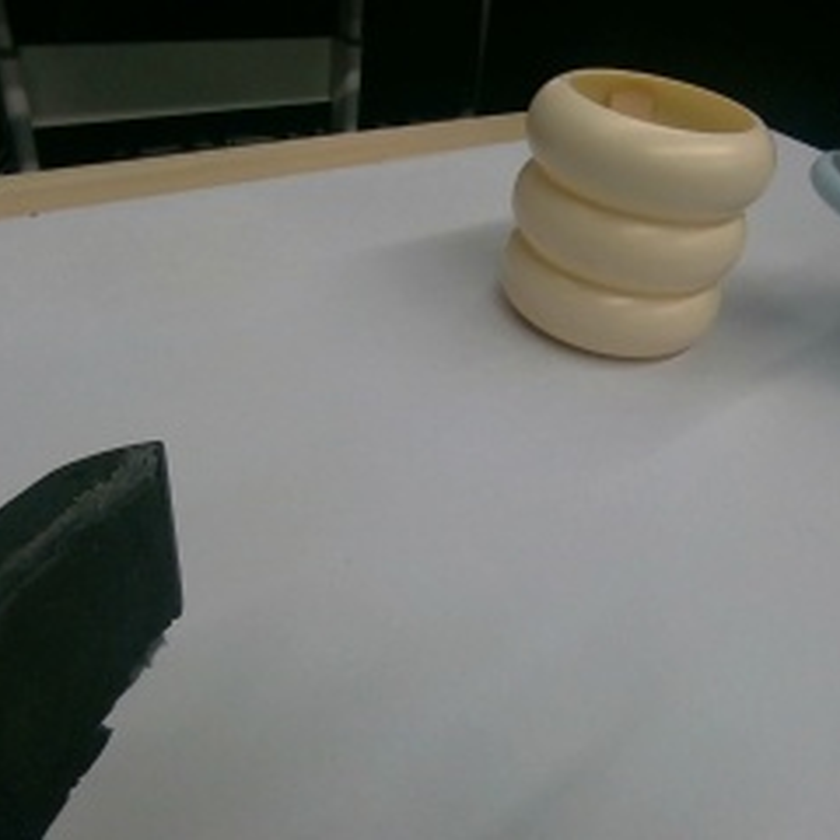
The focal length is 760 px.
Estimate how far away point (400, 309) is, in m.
0.340
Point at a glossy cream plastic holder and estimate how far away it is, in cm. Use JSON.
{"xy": [642, 180], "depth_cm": 28.1}
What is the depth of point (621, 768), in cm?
19.1
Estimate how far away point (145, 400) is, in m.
0.267
